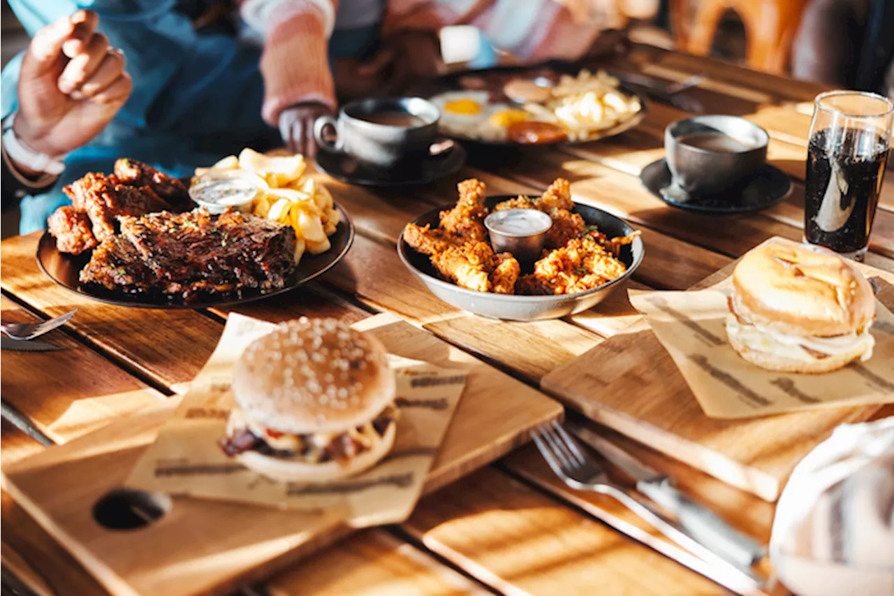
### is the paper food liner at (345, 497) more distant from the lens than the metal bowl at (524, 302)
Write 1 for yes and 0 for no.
0

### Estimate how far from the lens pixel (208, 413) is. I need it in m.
0.943 meters.

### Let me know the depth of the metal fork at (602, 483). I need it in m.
0.895 meters.

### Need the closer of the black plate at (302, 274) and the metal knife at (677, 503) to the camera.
The metal knife.

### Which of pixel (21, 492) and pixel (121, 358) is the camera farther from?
Pixel (121, 358).

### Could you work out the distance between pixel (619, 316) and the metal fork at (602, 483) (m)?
0.241 meters.

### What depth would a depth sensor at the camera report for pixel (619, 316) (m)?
1.108 meters.

